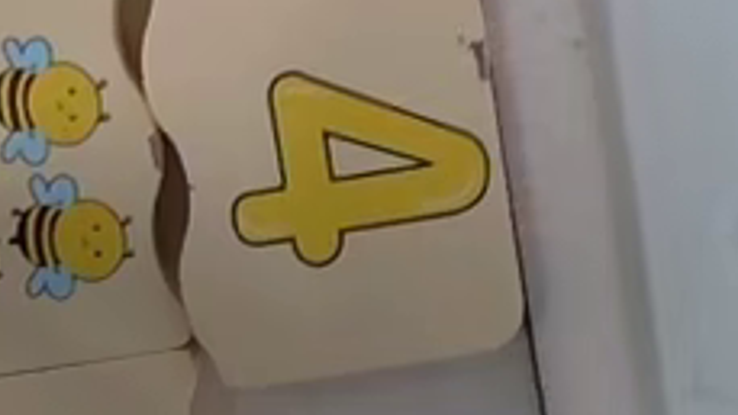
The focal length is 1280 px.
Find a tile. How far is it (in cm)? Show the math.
Location: (320, 69)
Edge pixels: (189, 181), (497, 130)
Apparent size = √((497 - 189)² + (181 - 130)²) = 312 px
Physical size ≈ 2.6 cm
Distance = focal length × physical size / apparent size = 1280 × 2.6 / 312 = 10.7 cm
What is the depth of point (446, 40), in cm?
10.5
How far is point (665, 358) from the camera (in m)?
0.109
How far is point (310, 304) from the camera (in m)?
0.109
